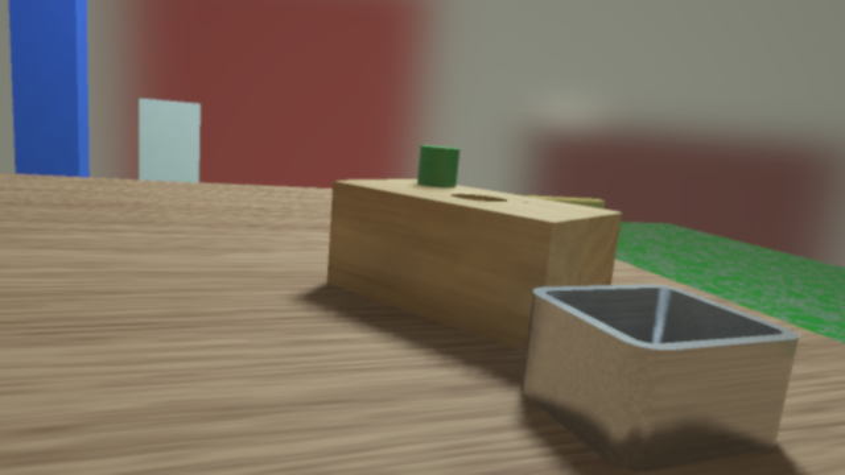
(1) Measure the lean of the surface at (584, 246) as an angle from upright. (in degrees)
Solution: 0
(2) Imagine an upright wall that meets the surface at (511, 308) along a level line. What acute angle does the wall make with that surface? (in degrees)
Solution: 0
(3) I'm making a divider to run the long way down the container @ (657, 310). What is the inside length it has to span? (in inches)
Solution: 3
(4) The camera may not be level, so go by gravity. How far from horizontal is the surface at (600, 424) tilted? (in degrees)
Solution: 90
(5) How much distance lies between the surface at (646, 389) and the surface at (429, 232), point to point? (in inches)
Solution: 6
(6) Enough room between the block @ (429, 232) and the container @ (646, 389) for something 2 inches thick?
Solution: Nope.
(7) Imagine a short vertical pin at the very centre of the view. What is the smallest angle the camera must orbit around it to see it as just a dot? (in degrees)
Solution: 79
